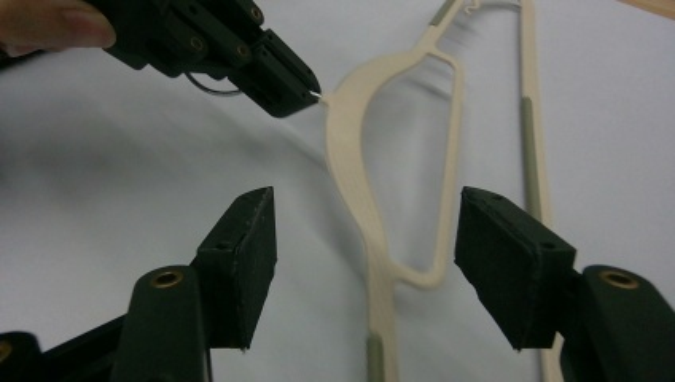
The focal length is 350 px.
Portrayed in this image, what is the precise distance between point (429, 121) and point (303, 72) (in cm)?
8.9

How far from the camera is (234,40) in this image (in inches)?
5.70

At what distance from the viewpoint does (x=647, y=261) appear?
0.16 m

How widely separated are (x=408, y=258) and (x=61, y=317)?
15.7 centimetres

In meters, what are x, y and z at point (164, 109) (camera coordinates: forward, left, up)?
(0.226, 0.113, 0.053)

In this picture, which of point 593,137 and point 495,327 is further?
point 593,137

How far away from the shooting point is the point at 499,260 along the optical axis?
81 millimetres

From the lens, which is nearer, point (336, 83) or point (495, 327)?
point (495, 327)

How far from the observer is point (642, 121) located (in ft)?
0.71

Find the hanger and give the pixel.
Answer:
(351, 159)

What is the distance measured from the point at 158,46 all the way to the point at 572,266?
0.15 metres

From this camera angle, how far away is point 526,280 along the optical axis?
0.07m

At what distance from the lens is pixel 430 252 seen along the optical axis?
167 millimetres

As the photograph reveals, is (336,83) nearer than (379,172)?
No

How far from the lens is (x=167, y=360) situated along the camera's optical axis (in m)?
0.05

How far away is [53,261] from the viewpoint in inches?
6.48

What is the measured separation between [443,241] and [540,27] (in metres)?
0.22

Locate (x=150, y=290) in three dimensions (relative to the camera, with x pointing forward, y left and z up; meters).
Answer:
(0.063, 0.034, -0.018)
